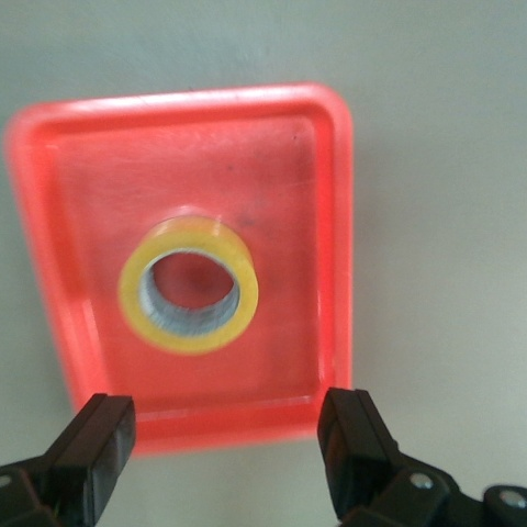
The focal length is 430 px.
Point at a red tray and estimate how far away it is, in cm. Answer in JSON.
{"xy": [256, 159], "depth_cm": 36.1}
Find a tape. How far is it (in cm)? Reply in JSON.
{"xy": [180, 329], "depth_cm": 37.1}
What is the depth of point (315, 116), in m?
0.34
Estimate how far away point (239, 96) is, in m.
0.33
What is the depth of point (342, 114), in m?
0.33
